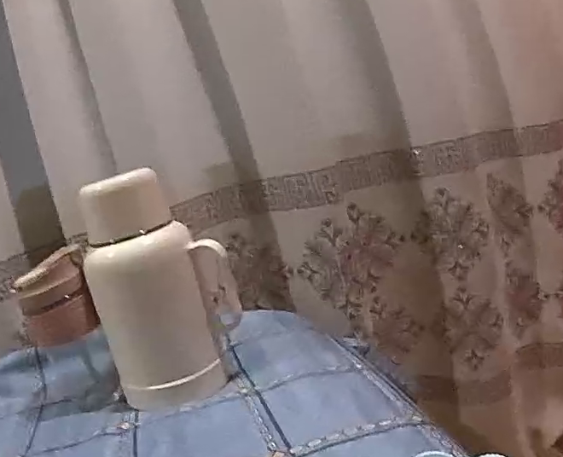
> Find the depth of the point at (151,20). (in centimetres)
Its depth is about 71.0 centimetres.
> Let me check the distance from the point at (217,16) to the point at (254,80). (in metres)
0.114 metres
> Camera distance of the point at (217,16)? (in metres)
About 0.733 metres.
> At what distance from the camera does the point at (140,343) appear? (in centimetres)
It's roughly 51.0 centimetres from the lens.
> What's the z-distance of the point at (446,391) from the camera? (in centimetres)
Estimated at 86.8 centimetres.
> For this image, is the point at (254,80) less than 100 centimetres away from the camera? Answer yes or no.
Yes.
